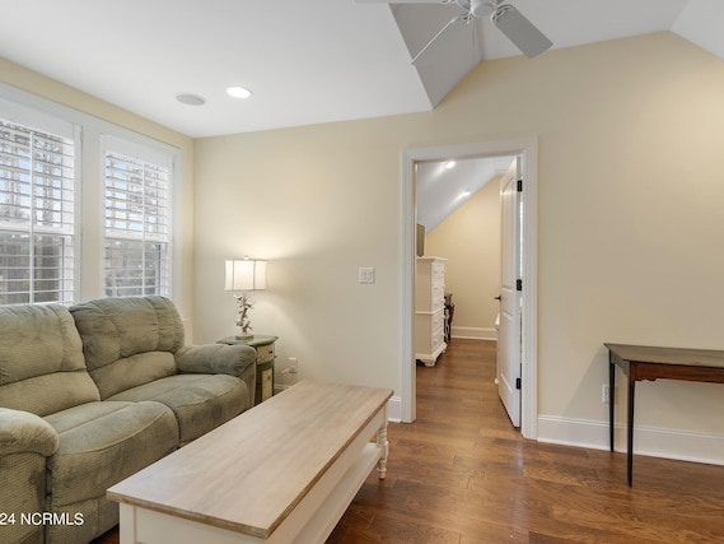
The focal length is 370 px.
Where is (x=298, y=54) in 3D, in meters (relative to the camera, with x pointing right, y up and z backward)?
(-0.37, 1.27, -2.18)

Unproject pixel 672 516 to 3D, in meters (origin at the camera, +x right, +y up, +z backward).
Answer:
(1.51, -1.19, -1.73)

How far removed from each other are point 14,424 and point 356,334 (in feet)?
6.75

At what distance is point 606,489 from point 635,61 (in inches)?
104

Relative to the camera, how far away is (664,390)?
90.3 inches

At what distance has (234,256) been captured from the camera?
3.48m

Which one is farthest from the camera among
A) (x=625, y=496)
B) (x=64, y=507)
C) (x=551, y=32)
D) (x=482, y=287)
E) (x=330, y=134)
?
(x=482, y=287)

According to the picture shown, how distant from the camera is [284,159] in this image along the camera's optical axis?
129 inches

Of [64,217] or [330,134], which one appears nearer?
[64,217]

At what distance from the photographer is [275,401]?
1999mm

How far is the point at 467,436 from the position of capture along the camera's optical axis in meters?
2.63

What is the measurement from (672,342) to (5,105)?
4338 millimetres

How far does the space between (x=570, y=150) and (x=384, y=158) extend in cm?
133

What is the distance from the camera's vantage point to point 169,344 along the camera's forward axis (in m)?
2.76

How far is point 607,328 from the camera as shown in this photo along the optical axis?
7.93ft

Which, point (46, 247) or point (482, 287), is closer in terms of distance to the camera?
point (46, 247)

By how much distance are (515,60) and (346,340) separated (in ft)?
8.10

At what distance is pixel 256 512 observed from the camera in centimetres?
108

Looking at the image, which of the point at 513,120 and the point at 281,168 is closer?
the point at 513,120

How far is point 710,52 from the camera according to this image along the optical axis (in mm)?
2215

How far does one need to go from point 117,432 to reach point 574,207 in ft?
9.55

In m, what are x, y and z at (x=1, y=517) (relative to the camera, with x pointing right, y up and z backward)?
(-1.26, -0.86, -1.35)

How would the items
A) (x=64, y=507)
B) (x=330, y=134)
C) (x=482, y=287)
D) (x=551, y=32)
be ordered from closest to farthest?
1. (x=64, y=507)
2. (x=551, y=32)
3. (x=330, y=134)
4. (x=482, y=287)
